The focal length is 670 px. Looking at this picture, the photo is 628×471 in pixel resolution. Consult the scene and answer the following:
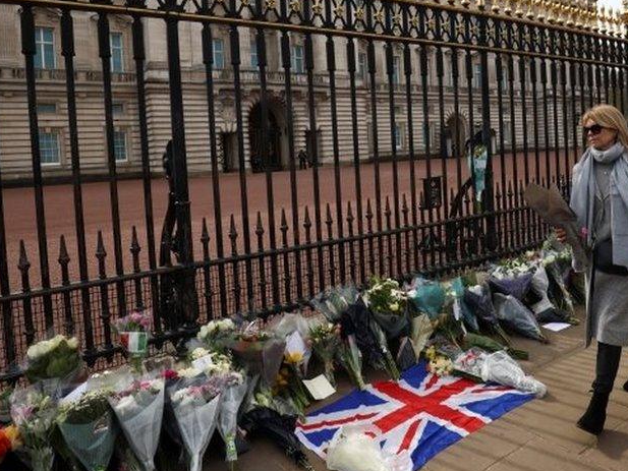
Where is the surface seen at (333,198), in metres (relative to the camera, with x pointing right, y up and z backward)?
(0.48, 0.91, -16.86)

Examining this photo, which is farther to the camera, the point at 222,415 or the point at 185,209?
the point at 185,209

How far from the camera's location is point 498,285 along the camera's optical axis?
18.7ft

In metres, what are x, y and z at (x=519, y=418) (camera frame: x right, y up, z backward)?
(1.20, -1.07, -3.91)

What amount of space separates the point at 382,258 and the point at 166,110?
27930 mm

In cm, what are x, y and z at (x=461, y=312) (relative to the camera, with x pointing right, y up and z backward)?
(117, -61, -533)

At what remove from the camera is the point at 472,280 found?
5.56 metres

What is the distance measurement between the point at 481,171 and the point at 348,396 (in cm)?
371

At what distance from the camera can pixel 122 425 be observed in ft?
10.4

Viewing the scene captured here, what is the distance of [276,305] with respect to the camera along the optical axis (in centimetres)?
509

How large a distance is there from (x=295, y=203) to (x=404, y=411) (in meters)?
1.82

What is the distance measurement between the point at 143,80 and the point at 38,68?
28588 mm

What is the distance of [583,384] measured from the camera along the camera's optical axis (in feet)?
14.7

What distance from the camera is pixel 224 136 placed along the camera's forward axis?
33.4m

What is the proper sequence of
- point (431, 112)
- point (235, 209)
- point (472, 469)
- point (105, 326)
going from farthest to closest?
point (431, 112)
point (235, 209)
point (105, 326)
point (472, 469)

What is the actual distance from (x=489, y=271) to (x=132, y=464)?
4050 mm

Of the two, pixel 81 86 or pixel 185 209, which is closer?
pixel 185 209

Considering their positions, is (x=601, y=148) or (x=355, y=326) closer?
(x=601, y=148)

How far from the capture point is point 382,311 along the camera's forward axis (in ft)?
15.5

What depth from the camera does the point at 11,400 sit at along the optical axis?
3215 mm

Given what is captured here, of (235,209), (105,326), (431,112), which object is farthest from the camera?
(431,112)

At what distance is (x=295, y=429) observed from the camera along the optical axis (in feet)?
12.5

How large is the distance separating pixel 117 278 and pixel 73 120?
98 centimetres
